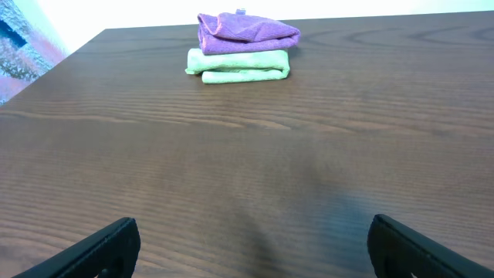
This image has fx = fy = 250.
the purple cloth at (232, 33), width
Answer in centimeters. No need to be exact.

5 centimeters

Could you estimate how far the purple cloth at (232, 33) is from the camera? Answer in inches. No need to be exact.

14 inches

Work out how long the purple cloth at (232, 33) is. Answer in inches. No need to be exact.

6 inches

